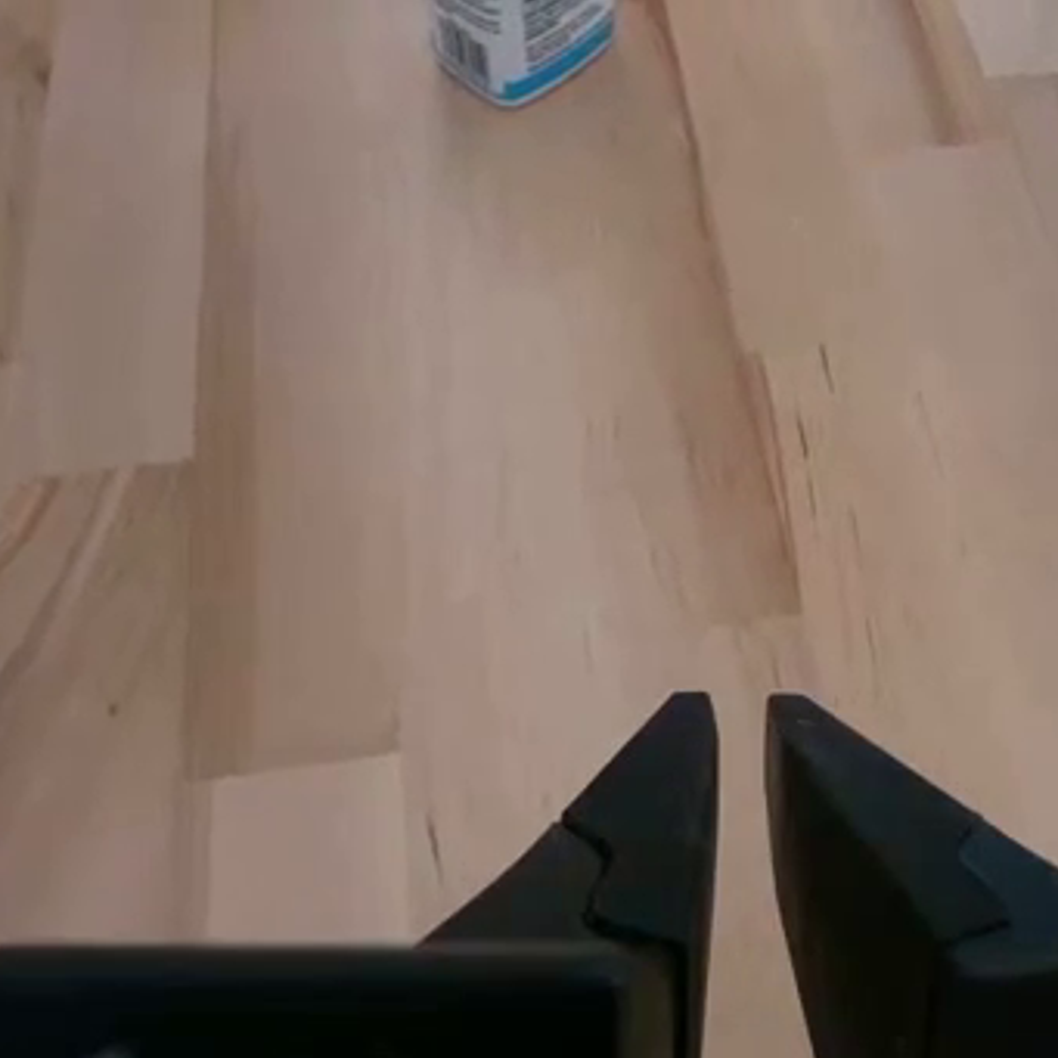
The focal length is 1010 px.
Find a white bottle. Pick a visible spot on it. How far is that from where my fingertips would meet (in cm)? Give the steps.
Where the fingertips would meet: pixel (753, 733), depth: about 10.9 cm
White bottle: pixel (519, 41), depth: about 27.5 cm
Forward = object depth - fingertip depth = 27.5 - 10.9 = 16.6 cm
Right of the fingertips: about -4.8 cm
Down from the fingertips: about -16.2 cm
Straight-line distance = sqrt(forward^2 + right^2 + down^2) = sqrt(16.6^2 + (-4.8)^2 + (-16.2)^2) = 23.7 cm
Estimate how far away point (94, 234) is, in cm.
27.0
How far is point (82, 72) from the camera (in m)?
0.294
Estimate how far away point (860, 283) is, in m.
0.273
